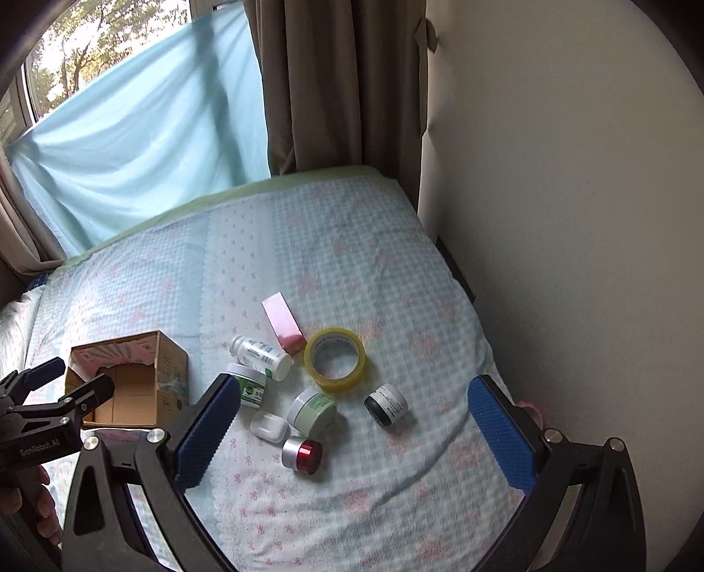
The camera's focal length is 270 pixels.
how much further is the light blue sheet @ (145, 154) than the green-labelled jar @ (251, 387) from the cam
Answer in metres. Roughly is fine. 0.31 metres
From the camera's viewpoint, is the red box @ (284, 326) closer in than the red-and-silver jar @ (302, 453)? nope
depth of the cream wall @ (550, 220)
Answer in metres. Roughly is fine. 0.37 metres
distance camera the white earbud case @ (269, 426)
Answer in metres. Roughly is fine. 0.37 metres
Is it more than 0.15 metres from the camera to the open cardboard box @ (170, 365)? yep
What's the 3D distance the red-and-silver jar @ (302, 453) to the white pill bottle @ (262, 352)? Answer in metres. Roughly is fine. 0.17 metres
